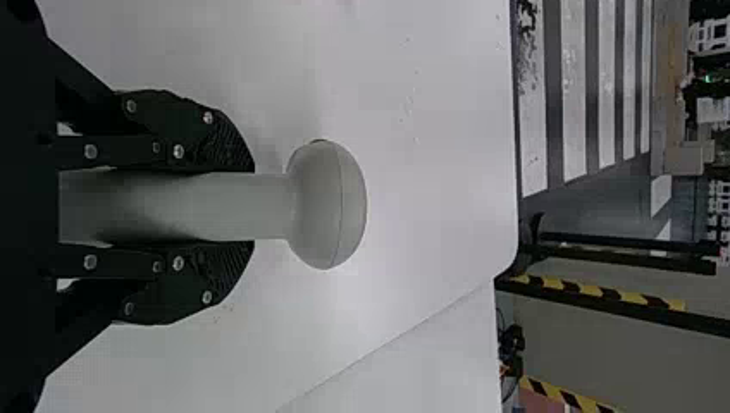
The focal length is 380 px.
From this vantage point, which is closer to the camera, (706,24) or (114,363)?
(114,363)

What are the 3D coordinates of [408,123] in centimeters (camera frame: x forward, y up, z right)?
(35.2, 7.7, 3.6)

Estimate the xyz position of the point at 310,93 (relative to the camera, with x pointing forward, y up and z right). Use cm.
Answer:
(27.5, 8.2, -4.4)

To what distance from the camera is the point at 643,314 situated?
45.27 inches

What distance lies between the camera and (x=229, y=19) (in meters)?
0.233

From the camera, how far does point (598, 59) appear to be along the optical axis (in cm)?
329.2

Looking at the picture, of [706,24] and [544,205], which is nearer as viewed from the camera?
[544,205]

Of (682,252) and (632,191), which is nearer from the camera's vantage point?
(682,252)

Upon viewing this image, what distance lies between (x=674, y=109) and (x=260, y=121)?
7.198 metres

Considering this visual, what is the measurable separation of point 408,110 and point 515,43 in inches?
84.40

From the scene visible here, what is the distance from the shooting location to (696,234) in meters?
10.581

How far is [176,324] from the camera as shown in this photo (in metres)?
0.220

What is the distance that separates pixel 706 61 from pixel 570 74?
7027mm

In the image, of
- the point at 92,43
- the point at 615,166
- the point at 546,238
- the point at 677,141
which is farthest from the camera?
the point at 677,141

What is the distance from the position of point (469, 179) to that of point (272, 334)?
272 mm

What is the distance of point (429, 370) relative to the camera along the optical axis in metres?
0.458

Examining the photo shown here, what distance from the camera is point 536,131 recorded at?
2.403 metres

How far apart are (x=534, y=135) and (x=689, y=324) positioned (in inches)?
60.93

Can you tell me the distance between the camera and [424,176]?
1.219 ft

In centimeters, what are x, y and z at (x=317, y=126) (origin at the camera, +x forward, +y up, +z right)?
(28.1, 5.9, -4.0)

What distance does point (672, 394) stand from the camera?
1.767 metres

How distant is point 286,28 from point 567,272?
2.332 m

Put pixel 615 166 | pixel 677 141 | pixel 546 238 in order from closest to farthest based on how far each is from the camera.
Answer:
pixel 546 238
pixel 615 166
pixel 677 141
